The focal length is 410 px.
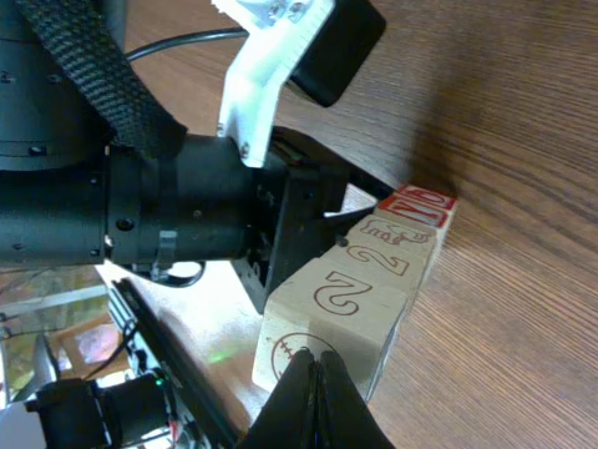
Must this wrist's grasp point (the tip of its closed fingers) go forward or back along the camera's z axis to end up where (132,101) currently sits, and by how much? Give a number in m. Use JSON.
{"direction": "forward", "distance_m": 0.019}

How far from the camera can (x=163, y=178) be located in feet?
0.513

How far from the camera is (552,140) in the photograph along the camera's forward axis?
17.8 centimetres

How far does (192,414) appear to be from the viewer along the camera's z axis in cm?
43.2

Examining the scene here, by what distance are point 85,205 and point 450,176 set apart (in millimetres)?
175

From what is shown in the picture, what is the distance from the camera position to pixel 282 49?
14.9cm

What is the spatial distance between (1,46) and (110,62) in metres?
0.022

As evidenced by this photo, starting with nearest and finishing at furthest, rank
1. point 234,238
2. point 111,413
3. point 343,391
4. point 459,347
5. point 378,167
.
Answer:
point 343,391
point 234,238
point 459,347
point 378,167
point 111,413

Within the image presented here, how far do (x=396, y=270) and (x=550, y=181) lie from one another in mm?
108

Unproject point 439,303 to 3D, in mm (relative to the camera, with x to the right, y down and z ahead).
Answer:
(82, 46, 231)

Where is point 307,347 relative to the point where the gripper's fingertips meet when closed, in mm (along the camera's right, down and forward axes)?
(-2, -5, 2)

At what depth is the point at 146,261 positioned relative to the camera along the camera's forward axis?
0.541 ft

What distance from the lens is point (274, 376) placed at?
0.101 meters

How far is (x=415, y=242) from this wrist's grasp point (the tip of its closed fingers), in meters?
0.070

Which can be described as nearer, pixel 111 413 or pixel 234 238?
pixel 234 238

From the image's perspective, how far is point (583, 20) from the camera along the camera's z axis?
0.165m

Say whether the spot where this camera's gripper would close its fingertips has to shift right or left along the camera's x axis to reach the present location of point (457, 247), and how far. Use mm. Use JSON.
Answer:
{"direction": "right", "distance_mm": 84}

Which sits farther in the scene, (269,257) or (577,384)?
(577,384)

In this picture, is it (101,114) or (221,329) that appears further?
(221,329)

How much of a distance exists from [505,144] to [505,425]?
0.149m

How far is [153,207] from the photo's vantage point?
0.154 metres

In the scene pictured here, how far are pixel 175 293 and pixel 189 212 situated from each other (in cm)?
35.4

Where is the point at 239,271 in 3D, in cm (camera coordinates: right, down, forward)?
(-2.8, 2.2, 19.4)

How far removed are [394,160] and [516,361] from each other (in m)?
0.128

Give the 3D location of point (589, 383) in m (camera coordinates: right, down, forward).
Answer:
(0.134, 0.073, 0.179)

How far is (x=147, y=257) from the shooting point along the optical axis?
0.162 m

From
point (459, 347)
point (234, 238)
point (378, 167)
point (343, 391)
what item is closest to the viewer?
point (343, 391)
